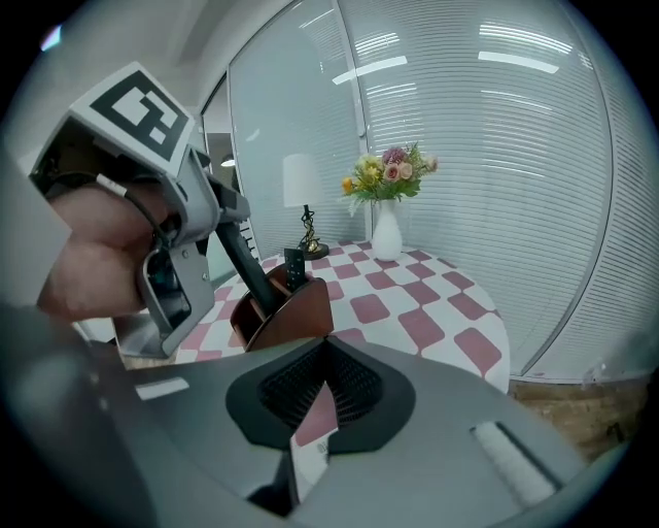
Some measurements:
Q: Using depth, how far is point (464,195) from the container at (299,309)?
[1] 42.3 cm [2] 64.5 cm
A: 2
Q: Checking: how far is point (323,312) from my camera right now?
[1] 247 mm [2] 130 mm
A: 1
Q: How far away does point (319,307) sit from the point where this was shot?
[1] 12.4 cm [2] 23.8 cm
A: 2
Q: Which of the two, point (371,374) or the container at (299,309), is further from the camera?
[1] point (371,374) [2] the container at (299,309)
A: 2
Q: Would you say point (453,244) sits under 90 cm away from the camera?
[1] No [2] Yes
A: 2
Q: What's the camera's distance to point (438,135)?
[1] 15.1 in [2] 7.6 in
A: 1
